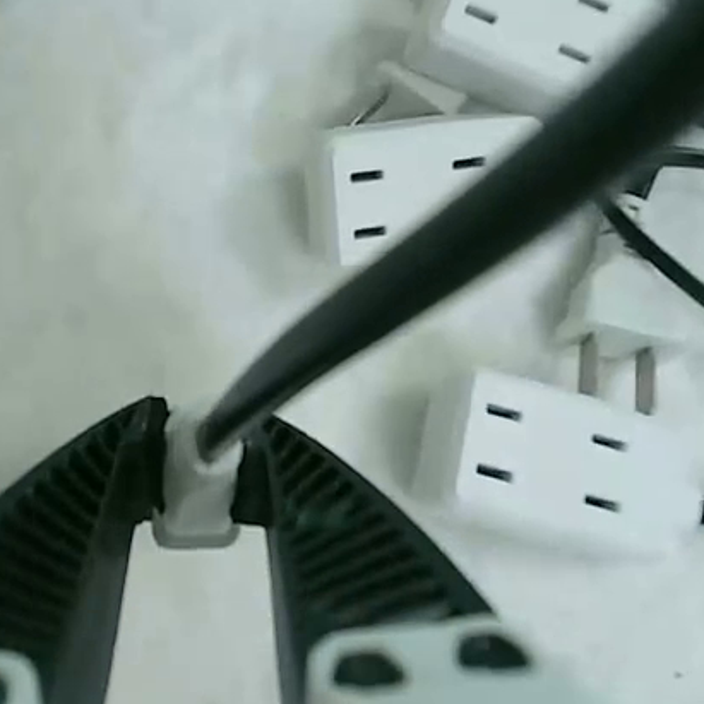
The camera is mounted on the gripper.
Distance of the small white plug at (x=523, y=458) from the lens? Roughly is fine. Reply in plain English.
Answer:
In this image, the depth of the small white plug at (x=523, y=458) is roughly 15 centimetres.
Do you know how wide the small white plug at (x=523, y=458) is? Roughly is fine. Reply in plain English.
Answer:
In reality, the small white plug at (x=523, y=458) is 3 centimetres wide.
